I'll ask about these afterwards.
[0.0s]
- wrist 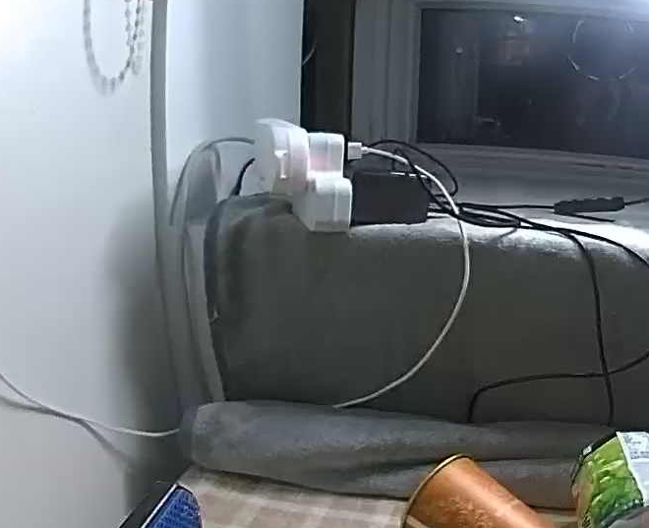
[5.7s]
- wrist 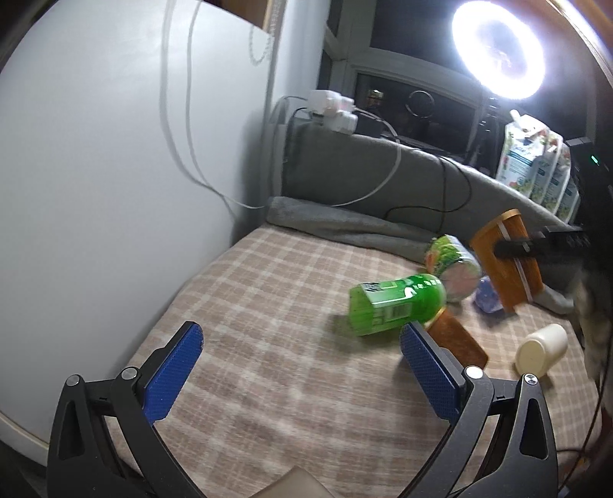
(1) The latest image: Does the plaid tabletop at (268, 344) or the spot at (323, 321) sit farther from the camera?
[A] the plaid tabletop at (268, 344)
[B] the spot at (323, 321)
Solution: [B] the spot at (323, 321)
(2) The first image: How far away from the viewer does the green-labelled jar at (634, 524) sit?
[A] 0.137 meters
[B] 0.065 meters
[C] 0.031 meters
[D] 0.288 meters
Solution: [D] 0.288 meters
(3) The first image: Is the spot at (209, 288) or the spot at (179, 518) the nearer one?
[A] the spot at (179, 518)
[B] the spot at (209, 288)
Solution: [A] the spot at (179, 518)
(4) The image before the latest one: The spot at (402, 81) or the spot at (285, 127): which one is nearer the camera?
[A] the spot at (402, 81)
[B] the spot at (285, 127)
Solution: [B] the spot at (285, 127)
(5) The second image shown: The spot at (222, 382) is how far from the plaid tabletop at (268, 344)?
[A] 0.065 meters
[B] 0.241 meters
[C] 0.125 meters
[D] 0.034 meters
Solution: [A] 0.065 meters
